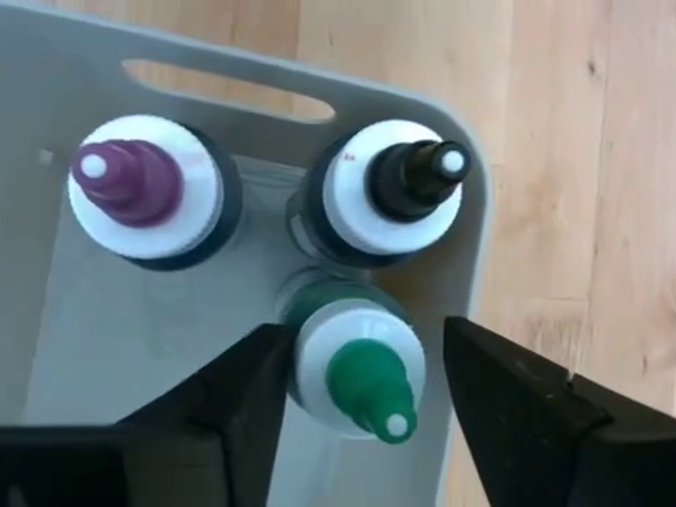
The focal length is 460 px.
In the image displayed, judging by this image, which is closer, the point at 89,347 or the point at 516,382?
the point at 516,382

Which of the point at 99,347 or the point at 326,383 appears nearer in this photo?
the point at 326,383

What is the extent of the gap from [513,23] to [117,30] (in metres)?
0.167

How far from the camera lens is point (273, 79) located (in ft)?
0.344

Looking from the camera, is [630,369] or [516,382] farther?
[630,369]

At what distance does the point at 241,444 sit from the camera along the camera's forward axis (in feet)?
0.218

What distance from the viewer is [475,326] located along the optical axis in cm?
10.0

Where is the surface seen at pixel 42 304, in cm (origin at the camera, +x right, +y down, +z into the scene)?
(-11.0, 1.9, 16.6)

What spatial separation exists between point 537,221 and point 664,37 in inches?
4.23

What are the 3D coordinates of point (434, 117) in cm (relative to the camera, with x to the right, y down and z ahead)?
(2.2, -3.1, 10.6)

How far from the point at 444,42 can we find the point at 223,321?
0.146 m

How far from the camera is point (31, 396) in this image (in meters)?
0.164

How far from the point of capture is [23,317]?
0.156 meters

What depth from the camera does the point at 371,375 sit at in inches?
3.15

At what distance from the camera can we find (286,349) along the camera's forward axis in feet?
0.313

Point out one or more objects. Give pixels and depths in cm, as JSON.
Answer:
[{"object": "black-capped bottle", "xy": [395, 190], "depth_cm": 7.9}, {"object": "green-capped bottle", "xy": [355, 369], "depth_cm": 8.2}, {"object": "purple-capped bottle", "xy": [142, 190], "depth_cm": 7.3}]

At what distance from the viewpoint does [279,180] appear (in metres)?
0.181

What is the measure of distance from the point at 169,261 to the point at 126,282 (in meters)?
0.091
